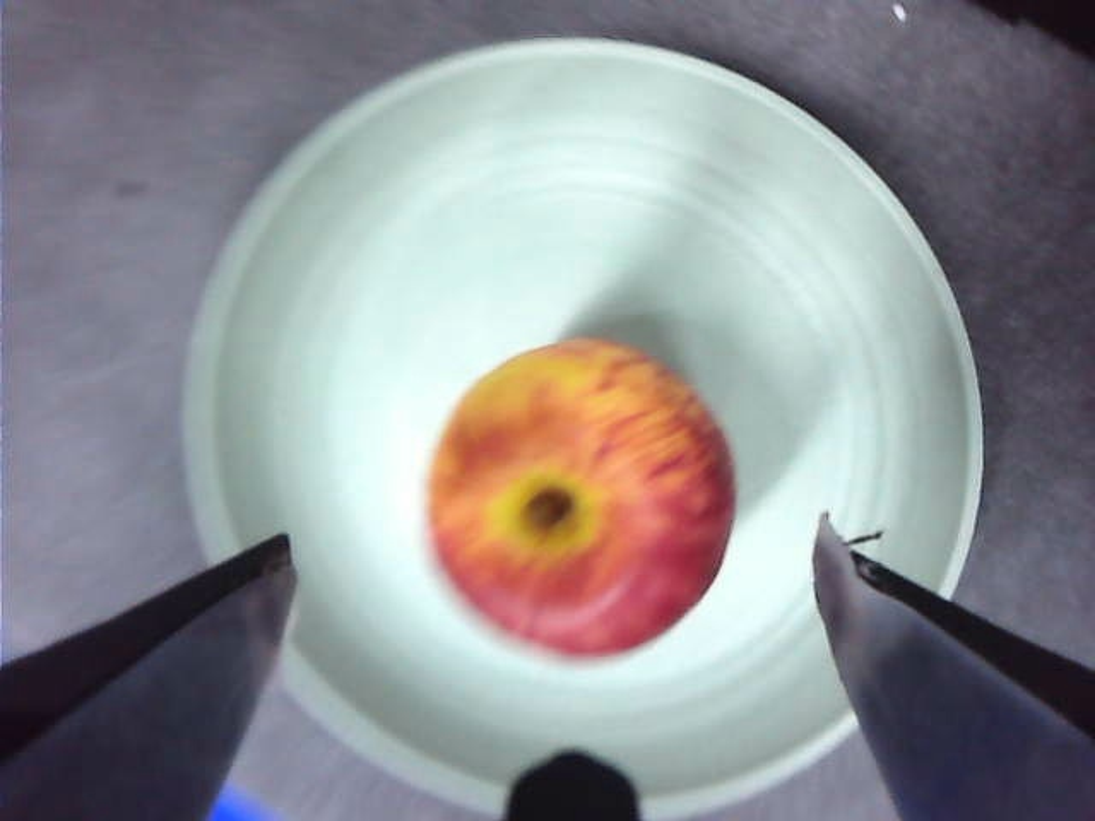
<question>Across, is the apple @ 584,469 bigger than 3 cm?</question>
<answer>Yes.</answer>
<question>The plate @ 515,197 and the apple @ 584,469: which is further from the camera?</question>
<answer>The plate.</answer>
